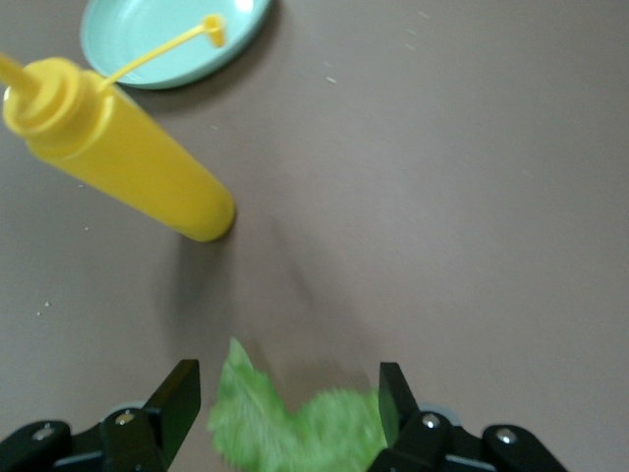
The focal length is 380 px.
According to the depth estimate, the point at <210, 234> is 28 centimeters from the camera.
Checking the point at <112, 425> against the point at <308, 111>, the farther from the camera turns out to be the point at <308, 111>.
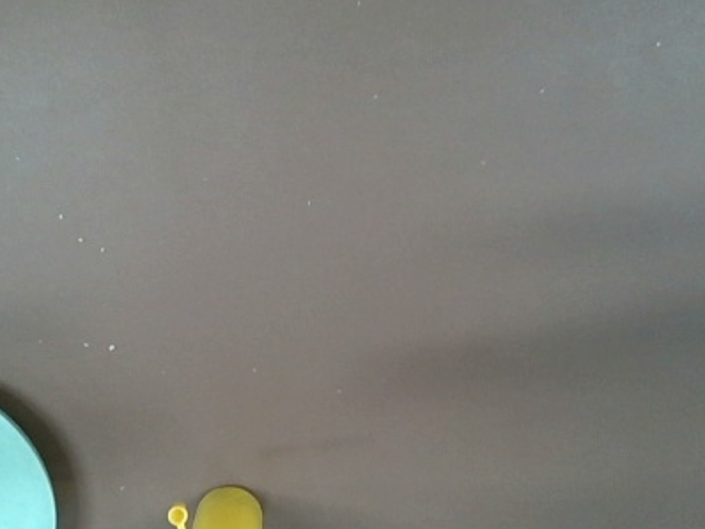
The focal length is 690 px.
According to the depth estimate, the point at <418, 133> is 45 centimeters from the camera.
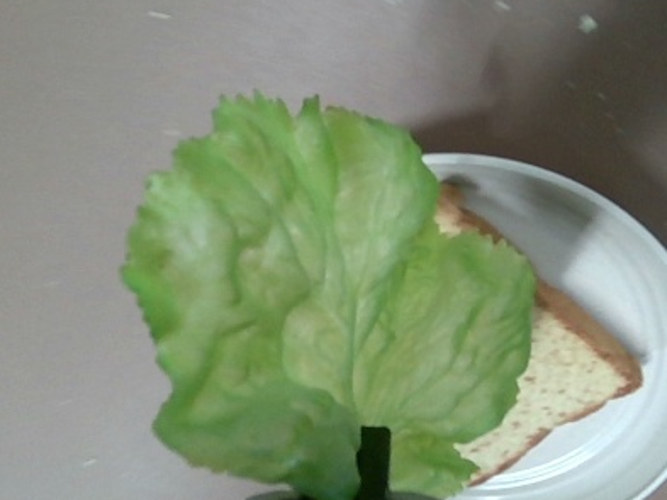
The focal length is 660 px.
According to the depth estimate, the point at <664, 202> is 23 centimeters from the camera.
